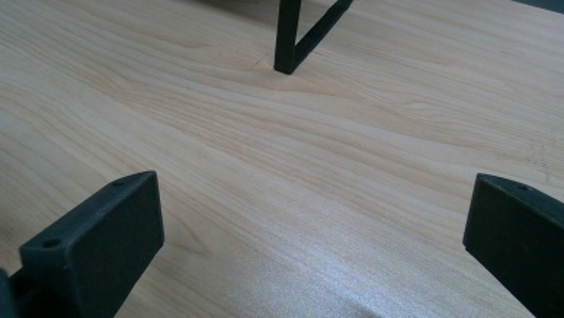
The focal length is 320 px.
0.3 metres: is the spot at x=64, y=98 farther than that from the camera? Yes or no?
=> No
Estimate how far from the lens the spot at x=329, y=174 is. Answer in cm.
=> 11.5 centimetres
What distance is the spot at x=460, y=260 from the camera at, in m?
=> 0.097 metres
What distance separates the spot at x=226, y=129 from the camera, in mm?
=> 126 millimetres
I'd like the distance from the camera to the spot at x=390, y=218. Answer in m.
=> 0.105 metres
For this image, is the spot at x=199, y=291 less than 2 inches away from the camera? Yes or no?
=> No
